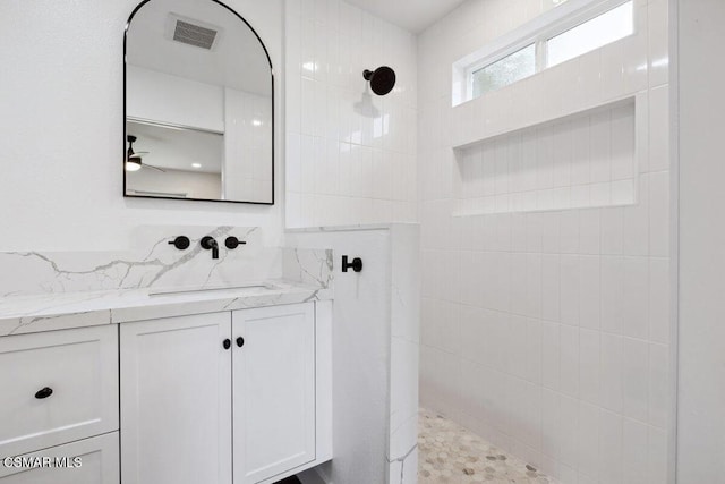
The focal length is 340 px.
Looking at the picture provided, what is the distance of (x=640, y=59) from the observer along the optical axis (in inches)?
53.9

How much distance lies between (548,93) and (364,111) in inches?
41.7

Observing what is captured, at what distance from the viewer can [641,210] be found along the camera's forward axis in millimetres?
1364

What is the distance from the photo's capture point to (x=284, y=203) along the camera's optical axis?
1.91 meters

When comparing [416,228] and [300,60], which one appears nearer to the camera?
[416,228]

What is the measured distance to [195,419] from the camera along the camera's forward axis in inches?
47.2

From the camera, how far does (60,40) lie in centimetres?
140

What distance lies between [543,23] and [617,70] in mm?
539

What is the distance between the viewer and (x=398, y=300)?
1.19 meters

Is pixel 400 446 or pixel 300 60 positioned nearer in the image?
pixel 400 446

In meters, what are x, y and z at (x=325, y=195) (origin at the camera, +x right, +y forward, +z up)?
(-0.22, 2.05, 0.28)

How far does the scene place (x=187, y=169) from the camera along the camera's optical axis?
5.41 ft

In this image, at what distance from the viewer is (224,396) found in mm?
1251

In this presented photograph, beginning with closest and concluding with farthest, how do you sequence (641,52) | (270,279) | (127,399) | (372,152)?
(127,399) < (641,52) < (270,279) < (372,152)

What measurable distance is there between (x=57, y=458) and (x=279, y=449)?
0.70 meters

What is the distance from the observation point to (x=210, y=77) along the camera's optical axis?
5.61 feet

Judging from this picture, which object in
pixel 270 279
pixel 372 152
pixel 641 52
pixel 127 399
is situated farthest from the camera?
pixel 372 152

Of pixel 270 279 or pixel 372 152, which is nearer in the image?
pixel 270 279

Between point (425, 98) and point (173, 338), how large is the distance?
6.98 feet

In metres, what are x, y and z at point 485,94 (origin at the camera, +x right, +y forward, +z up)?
(0.71, 1.97, 0.85)

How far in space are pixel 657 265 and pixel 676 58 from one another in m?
1.15

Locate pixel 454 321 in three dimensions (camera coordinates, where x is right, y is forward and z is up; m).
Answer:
(0.58, 2.13, -0.49)

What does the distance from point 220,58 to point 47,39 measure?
0.67 m
